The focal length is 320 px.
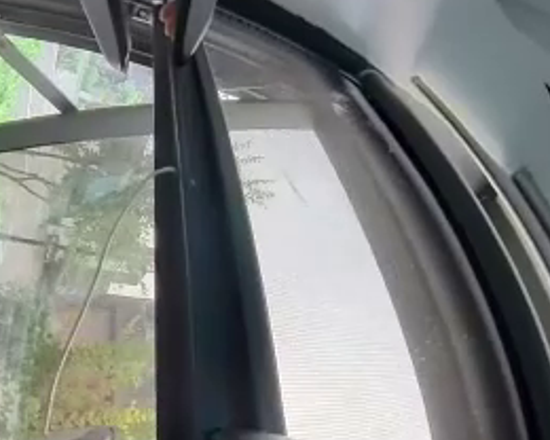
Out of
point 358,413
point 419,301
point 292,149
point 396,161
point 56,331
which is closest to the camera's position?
point 56,331

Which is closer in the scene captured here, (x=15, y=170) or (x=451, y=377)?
(x=451, y=377)

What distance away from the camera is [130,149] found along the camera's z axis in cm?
45.7

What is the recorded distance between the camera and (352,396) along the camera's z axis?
312mm

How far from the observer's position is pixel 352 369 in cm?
33.1

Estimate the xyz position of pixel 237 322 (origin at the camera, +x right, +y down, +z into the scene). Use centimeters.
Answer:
(-1.2, 3.7, 11.4)

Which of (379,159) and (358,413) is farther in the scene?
(379,159)

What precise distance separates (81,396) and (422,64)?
0.714 meters

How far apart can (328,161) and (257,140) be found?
118 mm

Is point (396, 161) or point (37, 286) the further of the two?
point (396, 161)

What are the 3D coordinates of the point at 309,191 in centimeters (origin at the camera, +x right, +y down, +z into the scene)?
(5.0, -4.1, 48.2)

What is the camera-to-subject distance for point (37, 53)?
0.365 meters

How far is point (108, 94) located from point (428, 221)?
18.72 inches

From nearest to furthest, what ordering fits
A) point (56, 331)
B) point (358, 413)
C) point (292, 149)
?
1. point (56, 331)
2. point (358, 413)
3. point (292, 149)

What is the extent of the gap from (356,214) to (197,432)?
41.4 cm

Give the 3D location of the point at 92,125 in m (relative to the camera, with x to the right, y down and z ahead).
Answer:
(-0.279, -0.162, 0.455)

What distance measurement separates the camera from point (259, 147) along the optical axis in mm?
522

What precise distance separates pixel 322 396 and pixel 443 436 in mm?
136

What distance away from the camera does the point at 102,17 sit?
18.8 cm

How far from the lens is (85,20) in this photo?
0.359 m

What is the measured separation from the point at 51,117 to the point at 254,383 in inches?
20.70

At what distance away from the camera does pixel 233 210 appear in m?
0.138

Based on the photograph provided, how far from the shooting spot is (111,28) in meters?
0.194
